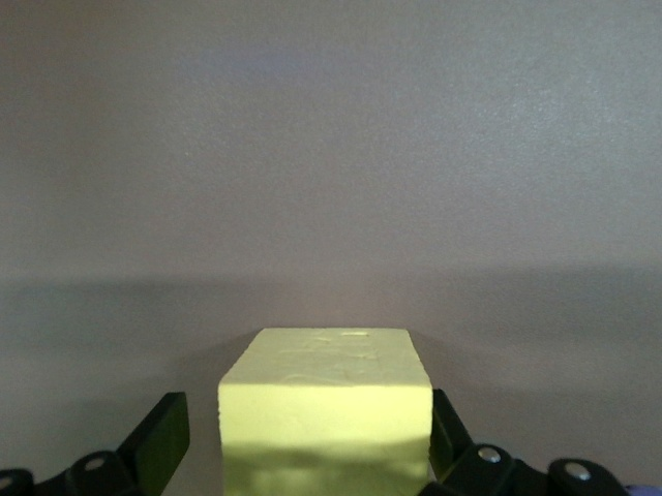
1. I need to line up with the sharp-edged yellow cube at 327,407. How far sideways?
Right 0.9 cm.
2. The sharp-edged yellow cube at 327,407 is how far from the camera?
Approximately 11.5 cm.
